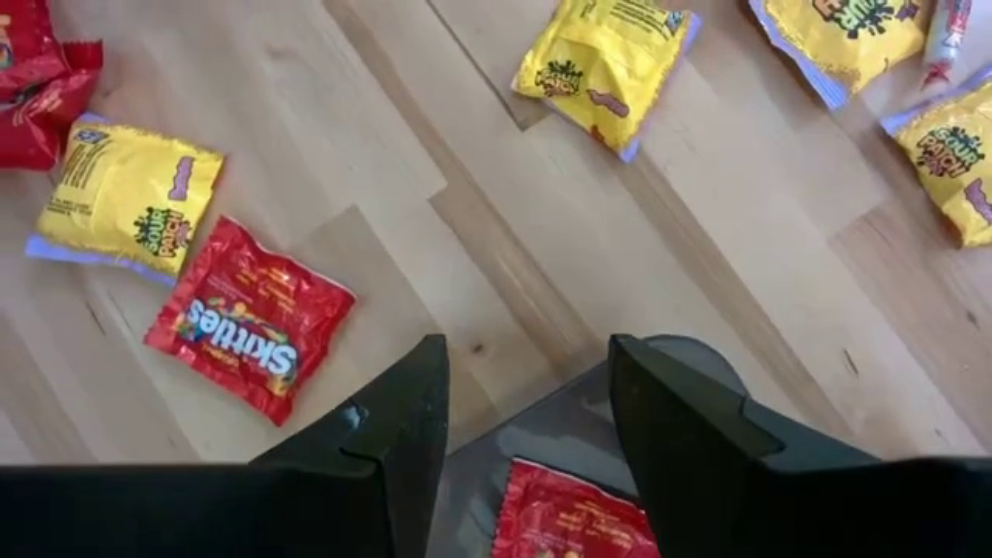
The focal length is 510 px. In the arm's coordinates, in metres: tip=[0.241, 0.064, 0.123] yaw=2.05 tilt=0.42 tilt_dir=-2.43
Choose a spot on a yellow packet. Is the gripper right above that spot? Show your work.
Yellow packet: at (611, 47)
Spot straight below the gripper: (545, 329)
Offset right in the image ~ 0.031 m
Offset up in the image ~ 0.128 m
Image right, in the arm's axes = (cos(yaw), sin(yaw)) = (cos(2.05), sin(2.05)) = (-0.461, 0.887)
Image up, in the arm's axes = (-sin(yaw), cos(yaw)) = (-0.887, -0.461)
Move = offset right * image right + offset up * image up = 0.031 * (-0.461, 0.887) + 0.128 * (-0.887, -0.461) = (-0.128, -0.032) m
New position = tip + move = (0.241, 0.064) + (-0.128, -0.032) = (0.113, 0.032) m
Length of the move = sqrt((-0.128)**2 + (-0.032)**2) = 0.132 m
Lined up (within 0.02 m)? 0.132 >= 0.02, so no
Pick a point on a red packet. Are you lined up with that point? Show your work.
Red packet: at (253, 312)
Spot straight below the gripper: (545, 329)
Offset right in the image ~ -0.138 m
Offset up in the image ~ 0.008 m
Image right, in the arm's axes = (cos(yaw), sin(yaw)) = (cos(2.05), sin(2.05)) = (-0.461, 0.887)
Image up, in the arm's axes = (-sin(yaw), cos(yaw)) = (-0.887, -0.461)
Move = offset right * image right + offset up * image up = -0.138 * (-0.461, 0.887) + 0.008 * (-0.887, -0.461) = (0.057, -0.126) m
New position = tip + move = (0.241, 0.064) + (0.057, -0.126) = (0.298, -0.062) m
Length of the move = sqrt(0.057**2 + (-0.126)**2) = 0.138 m
Lined up (within 0.02 m)? 0.138 >= 0.02, so no
